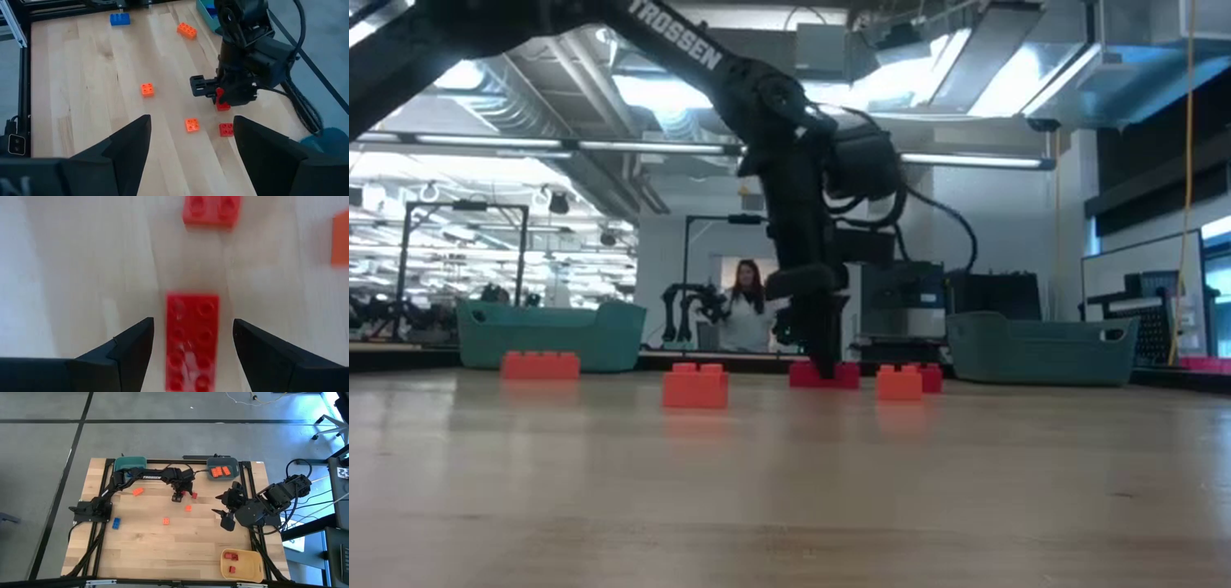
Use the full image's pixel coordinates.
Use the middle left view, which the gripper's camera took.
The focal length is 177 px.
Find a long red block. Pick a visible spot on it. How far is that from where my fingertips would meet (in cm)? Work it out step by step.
Where the fingertips would meet: at (192, 326), depth ≈ 11.0 cm
Long red block: at (192, 340), depth ≈ 9.9 cm
Forward = object depth - fingertip depth = 9.9 - 11.0 = -1.1 cm
Right of the fingertips ≈ -0.1 cm
Down from the fingertips ≈ 0.6 cm
Straight-line distance = √(forward² + right² + down²) = √((-1.1)² + (-0.1)² + 0.6²) = 1.3 cm
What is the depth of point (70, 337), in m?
0.139
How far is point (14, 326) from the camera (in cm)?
14.5
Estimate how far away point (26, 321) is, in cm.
14.3
